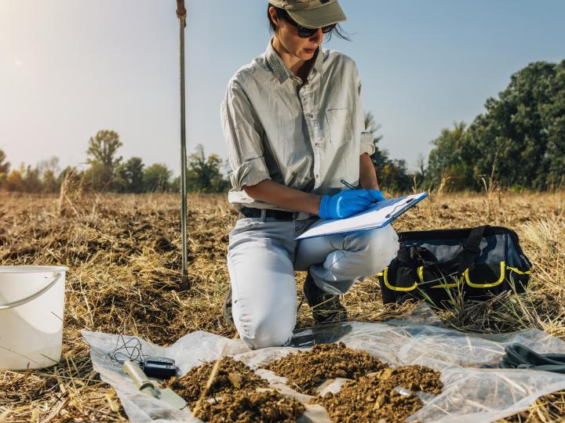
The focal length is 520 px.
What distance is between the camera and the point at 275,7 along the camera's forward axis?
8.14 ft

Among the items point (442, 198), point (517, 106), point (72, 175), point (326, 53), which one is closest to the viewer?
point (326, 53)

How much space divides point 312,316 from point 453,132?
38.9m

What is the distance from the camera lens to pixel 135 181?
1511 cm

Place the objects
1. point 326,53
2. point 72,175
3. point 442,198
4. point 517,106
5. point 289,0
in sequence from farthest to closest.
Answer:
1. point 517,106
2. point 442,198
3. point 72,175
4. point 326,53
5. point 289,0

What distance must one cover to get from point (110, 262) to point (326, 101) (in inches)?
86.7

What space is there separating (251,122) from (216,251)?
1.93 metres

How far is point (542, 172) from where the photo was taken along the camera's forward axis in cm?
2747

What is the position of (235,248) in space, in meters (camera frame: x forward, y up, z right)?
(2.68, -0.19, -0.24)

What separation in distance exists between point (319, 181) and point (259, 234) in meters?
0.41

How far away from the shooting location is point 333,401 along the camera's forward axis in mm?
1584

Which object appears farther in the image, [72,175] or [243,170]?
[72,175]

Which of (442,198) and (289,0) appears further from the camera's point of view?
(442,198)

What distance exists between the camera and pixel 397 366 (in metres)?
1.83

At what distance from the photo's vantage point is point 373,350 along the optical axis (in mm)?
2044

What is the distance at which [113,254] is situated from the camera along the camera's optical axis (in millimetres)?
4121

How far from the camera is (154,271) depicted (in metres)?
3.78

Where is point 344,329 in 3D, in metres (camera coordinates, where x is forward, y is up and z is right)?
(2.40, -0.55, 0.29)

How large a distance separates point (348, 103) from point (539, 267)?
1762mm

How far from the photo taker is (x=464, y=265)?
269 centimetres

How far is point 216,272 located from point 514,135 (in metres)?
30.4

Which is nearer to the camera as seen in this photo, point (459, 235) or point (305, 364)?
point (305, 364)

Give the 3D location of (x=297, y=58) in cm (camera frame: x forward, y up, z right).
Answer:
(262, 77, 8)
